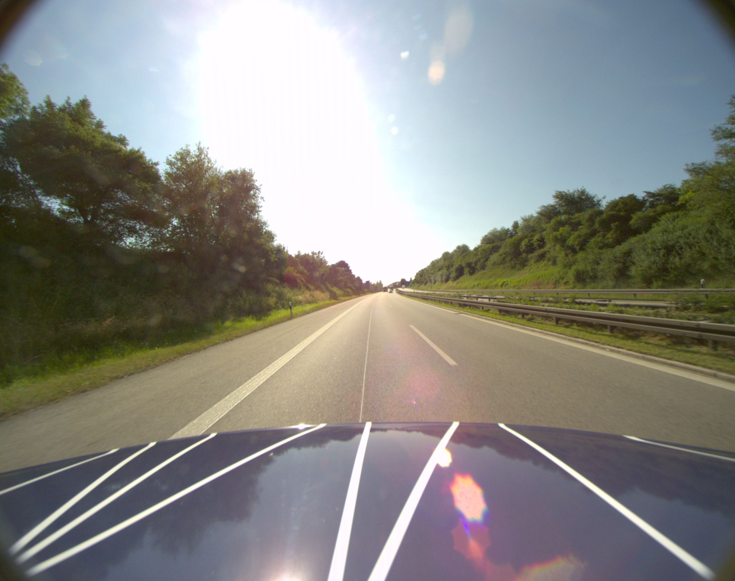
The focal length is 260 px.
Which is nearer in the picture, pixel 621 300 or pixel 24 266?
pixel 24 266

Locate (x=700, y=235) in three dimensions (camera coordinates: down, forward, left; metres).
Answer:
(-4.30, 19.23, -24.72)

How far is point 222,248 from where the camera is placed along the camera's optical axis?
27.2 metres

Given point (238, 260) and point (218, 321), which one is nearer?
point (218, 321)

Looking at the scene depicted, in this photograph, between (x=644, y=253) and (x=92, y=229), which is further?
(x=644, y=253)

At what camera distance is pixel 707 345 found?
14.7 ft

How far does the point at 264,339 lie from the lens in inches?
371

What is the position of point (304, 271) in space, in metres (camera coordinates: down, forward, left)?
(-3.63, 43.34, 10.75)

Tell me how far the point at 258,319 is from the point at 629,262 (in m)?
32.4

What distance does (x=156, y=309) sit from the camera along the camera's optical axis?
1129 cm

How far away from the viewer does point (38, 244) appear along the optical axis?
10272 millimetres

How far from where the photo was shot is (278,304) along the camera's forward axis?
24.2 m

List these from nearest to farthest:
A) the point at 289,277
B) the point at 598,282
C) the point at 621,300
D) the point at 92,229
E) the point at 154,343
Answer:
the point at 154,343 < the point at 92,229 < the point at 621,300 < the point at 598,282 < the point at 289,277

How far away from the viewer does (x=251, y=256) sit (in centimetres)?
2439

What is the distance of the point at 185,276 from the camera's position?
16.4 meters

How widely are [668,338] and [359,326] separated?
9314 millimetres

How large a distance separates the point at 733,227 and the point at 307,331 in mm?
31704

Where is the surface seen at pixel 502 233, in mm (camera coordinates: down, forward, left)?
(-18468, 79978, -41315)

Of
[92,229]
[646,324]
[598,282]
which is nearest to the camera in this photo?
[646,324]

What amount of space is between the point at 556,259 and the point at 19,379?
166 feet

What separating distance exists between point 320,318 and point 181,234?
1343 centimetres

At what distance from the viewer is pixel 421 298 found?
36.8m

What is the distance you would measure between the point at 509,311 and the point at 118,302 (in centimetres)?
1565
